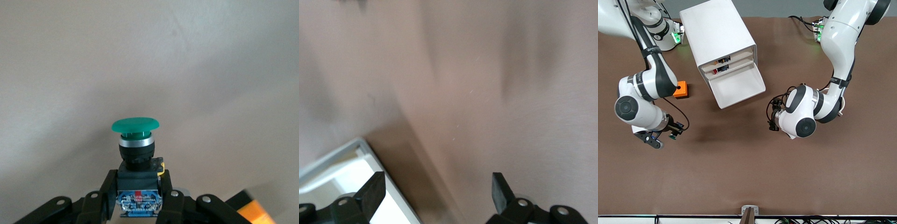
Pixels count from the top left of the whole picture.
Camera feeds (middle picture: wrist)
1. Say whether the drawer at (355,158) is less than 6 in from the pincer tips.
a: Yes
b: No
b: No
